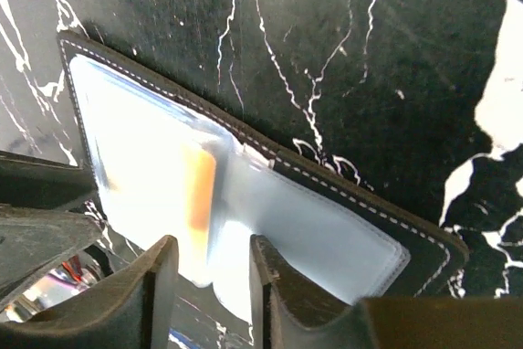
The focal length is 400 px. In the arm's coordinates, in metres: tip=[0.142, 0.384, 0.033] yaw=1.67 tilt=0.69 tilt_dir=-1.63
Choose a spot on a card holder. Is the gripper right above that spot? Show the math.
Card holder: pixel (200, 183)
Where the gripper would land: (224, 229)
Offset right in the image ≈ -0.010 m
Offset up in the image ≈ 0.019 m
Image right, in the arm's axes = (cos(yaw), sin(yaw)) = (cos(1.67), sin(1.67)) = (-0.099, 0.995)
Image up, in the arm's axes = (-sin(yaw), cos(yaw)) = (-0.995, -0.099)
Move = offset right · image right + offset up · image up = -0.010 · (-0.099, 0.995) + 0.019 · (-0.995, -0.099) = (-0.018, -0.012) m
Goal = tip + move = (0.142, 0.384) + (-0.018, -0.012) = (0.124, 0.372) m
Distance to move = √((-0.018)² + (-0.012)²) = 0.022 m
Lined up (within 0.02 m)? 0.022 ≥ 0.02, so no
